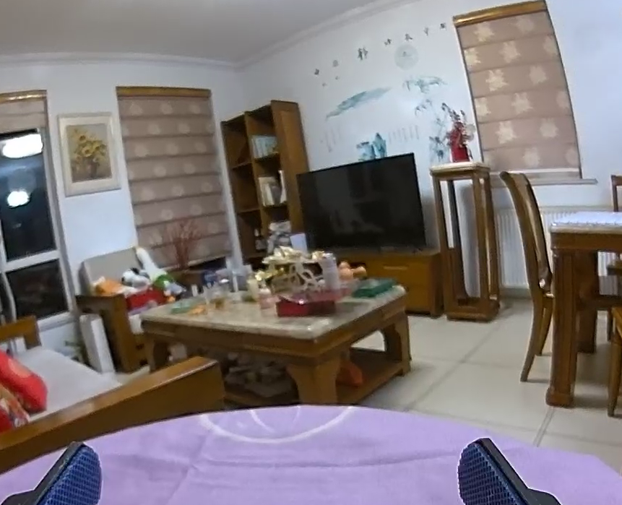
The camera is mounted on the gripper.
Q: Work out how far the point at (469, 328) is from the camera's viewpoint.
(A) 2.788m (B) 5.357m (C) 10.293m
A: (A) 2.788m
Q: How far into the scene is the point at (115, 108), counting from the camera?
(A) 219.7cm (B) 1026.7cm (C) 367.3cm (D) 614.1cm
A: (C) 367.3cm
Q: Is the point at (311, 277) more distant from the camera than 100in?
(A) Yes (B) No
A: (B) No
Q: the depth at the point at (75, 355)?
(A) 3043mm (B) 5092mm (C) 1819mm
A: (A) 3043mm
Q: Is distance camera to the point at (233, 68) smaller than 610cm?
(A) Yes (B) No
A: (A) Yes
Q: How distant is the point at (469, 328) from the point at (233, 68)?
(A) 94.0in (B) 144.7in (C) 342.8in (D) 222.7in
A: (B) 144.7in
